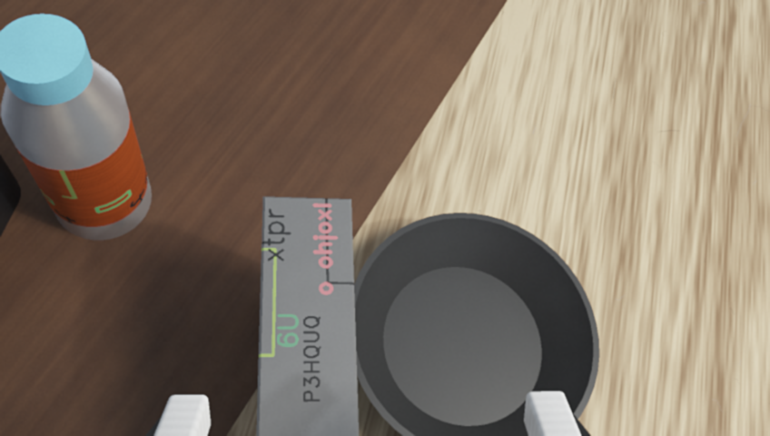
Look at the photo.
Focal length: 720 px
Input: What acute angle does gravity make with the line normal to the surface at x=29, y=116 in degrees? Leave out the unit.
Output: 67
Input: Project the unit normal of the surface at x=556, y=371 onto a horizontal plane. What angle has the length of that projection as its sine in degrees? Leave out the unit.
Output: 52
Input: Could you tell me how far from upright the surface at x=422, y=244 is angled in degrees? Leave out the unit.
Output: 37
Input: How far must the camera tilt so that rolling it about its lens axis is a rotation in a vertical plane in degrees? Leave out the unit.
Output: 63
